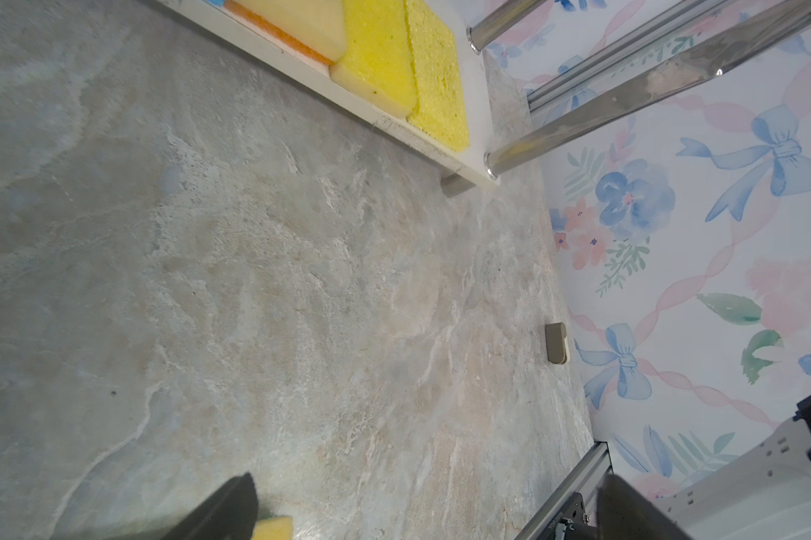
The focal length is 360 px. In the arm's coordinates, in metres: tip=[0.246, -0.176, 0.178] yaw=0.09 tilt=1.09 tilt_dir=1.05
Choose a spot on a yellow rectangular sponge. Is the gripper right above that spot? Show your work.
Yellow rectangular sponge: pixel (371, 72)
Spot straight below the gripper: (197, 463)
Error right in the image ≈ 0.038 m
Error up in the image ≈ 0.238 m
Image right, in the arm's axes = (cos(yaw), sin(yaw)) = (cos(0.09), sin(0.09)) = (0.996, 0.090)
Image up, in the arm's axes = (-sin(yaw), cos(yaw)) = (-0.090, 0.996)
Move = error right × image right + error up × image up = 0.038 × (0.996, 0.090) + 0.238 × (-0.090, 0.996) = (0.016, 0.240) m
New position = tip + move = (0.246, -0.176) + (0.016, 0.240) = (0.262, 0.064) m
Length of the move = √(0.016² + 0.240²) = 0.241 m
Lined up (within 0.02 m)? 0.241 ≥ 0.02, so no
